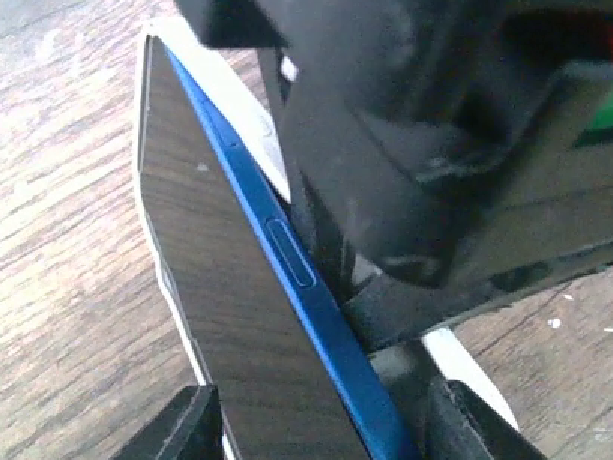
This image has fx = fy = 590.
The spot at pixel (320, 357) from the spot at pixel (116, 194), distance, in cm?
Close to 14.8 cm.
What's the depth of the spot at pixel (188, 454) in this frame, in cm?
About 8.0 cm from the camera.
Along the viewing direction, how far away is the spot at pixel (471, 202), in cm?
It's about 3.7 cm away.
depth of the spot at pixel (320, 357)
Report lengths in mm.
It's about 99 mm away.
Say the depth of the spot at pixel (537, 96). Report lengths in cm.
It's 3.2 cm away.
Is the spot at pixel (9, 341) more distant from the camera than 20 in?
No
